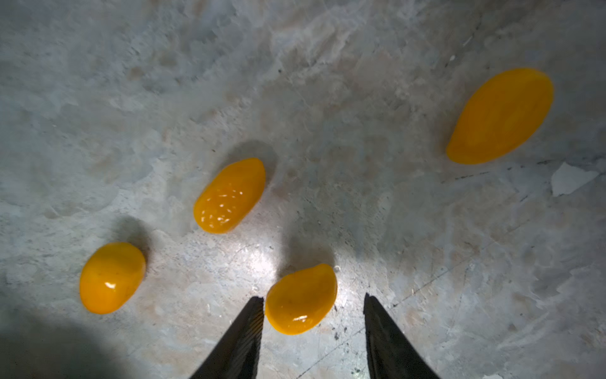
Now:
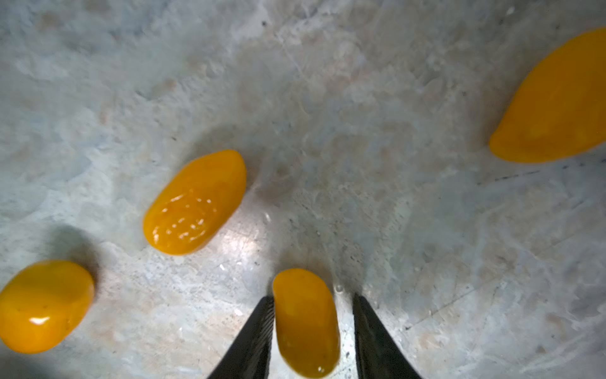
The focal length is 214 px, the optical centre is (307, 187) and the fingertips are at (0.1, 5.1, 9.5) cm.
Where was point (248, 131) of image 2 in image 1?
[267, 144]
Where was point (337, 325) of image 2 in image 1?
[335, 300]
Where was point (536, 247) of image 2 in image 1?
[495, 234]
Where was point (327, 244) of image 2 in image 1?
[326, 231]
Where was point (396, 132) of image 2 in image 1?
[376, 144]
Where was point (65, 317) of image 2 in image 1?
[127, 285]
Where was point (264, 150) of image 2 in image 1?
[278, 158]
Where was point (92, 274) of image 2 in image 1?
[144, 255]
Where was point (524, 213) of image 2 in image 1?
[481, 205]
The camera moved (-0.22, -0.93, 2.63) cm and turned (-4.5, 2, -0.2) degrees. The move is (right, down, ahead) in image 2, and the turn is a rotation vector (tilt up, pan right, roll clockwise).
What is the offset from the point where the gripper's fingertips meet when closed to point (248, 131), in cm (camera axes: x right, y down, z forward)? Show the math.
In image 1: (267, 144)
Lens distortion: small
With the camera's turn undone = (267, 144) rotated by (4.5, -2, 0.2) degrees = (259, 126)
Shift in x = 259 − 248 = 11 px
Pixels from centre = 259 − 307 = -48 px
Depth = (focal length × move right − pixels from centre × move ahead) / shift = (214 × (-0.22) − (-48) × 2.63) / 11 = (-47.08 − (-126.24)) / 11 = 79.16 / 11 = 7.2 cm
Right of the camera = (x − centre x) × depth / focal length = (248 − 307) × 7.2 / 214 = -2.0 cm
Down from the camera = (y − centre y) × depth / focal length = (131 − 187) × 7.2 / 214 = -1.9 cm
From the fingertips = (right, down, depth) − fingertips = (-2.0, -1.9, 7.2) − (0.1, 5.1, 9.5) = (-2.1, -7.0, -2.3) cm
Would the fingertips close on that exact spot? no
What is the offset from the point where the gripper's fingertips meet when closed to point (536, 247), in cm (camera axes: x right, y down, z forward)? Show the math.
In image 1: (495, 234)
Lens distortion: small
With the camera's turn undone = (495, 234) rotated by (4.5, -2, 0.2) degrees = (480, 216)
Shift in x = 480 − 536 = -56 px
Pixels from centre = 480 − 307 = 173 px
Depth = (focal length × move right − pixels from centre × move ahead) / shift = (214 × (-0.22) − 173 × 2.63) / (-56) = (-47.08 − 454.99) / (-56) = -502.07 / (-56) = 9.0 cm
Right of the camera ≈ 9.7 cm
Down from the camera ≈ 2.4 cm
From the fingertips = (right, down, depth) − fingertips = (9.7, 2.4, 9.0) − (0.1, 5.1, 9.5) = (9.6, -2.7, -0.5) cm
Would the fingertips close on that exact spot? no
